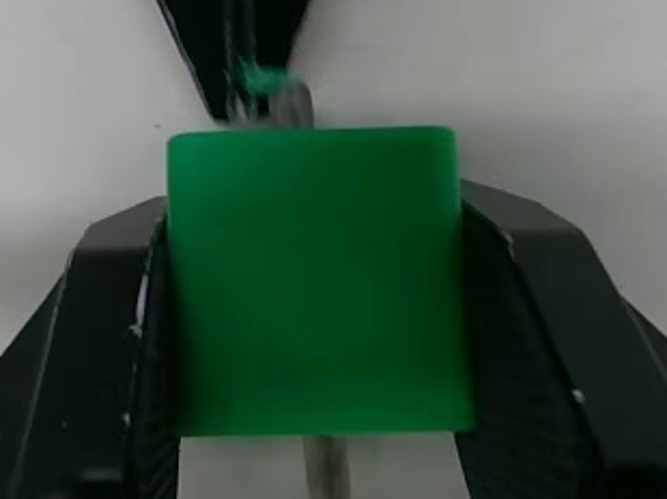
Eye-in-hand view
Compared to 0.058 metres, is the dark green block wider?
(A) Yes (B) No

B

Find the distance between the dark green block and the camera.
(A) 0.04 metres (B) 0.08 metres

B

